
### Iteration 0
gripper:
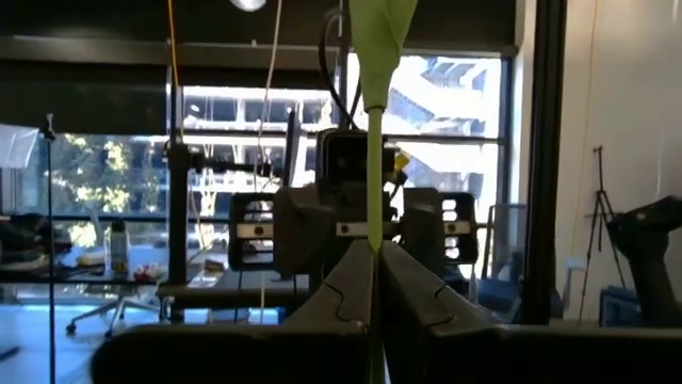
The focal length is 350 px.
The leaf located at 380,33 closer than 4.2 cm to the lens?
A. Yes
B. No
B
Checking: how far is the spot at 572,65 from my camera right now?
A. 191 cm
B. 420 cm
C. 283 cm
C
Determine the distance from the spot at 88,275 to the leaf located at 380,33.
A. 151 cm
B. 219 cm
B
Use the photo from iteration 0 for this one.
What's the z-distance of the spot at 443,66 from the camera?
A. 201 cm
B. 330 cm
B

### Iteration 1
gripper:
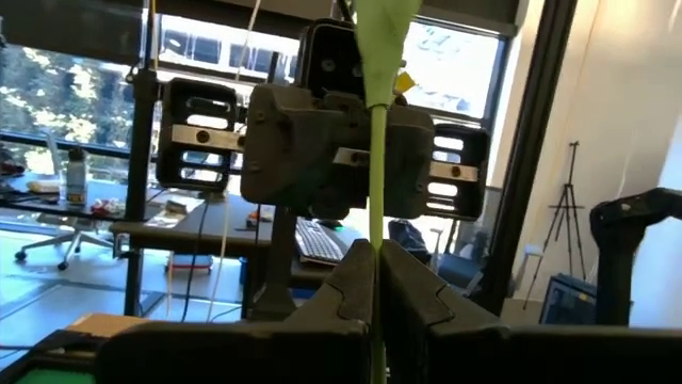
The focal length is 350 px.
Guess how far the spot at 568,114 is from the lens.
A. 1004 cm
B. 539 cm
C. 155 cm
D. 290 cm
D
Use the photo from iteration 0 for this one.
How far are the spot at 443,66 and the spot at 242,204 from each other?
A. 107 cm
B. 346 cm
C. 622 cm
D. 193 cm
B
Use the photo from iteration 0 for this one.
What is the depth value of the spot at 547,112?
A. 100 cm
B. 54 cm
B
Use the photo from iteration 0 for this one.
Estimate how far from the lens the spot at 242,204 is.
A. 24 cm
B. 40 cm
A
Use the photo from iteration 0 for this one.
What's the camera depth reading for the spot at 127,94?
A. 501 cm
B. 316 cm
B
